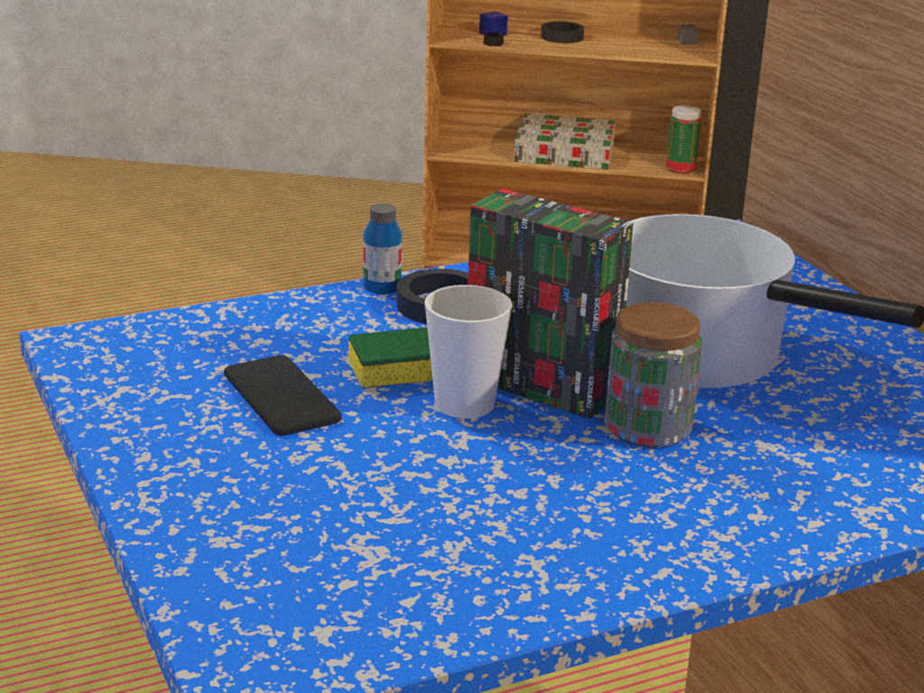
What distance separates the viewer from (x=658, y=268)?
68.40 inches

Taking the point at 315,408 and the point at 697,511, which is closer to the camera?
the point at 697,511

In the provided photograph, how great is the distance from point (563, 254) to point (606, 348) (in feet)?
0.362

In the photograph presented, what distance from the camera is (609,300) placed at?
1.486 meters

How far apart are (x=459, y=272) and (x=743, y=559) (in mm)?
589

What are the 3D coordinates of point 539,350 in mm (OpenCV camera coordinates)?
(77, 4, 1529)

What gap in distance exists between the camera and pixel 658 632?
124.8 cm

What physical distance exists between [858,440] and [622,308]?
0.872 ft

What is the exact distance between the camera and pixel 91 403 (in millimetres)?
1523

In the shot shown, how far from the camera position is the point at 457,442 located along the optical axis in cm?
147.7

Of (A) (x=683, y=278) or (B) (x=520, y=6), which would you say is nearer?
(A) (x=683, y=278)

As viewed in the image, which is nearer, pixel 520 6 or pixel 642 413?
pixel 642 413

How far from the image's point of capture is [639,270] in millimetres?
1727

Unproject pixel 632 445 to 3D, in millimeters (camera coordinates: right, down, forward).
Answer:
(165, 96, 1483)

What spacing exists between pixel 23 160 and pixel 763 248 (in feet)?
11.528

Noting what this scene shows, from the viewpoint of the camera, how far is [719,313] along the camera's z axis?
1.553 m

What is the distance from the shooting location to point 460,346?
147.4cm
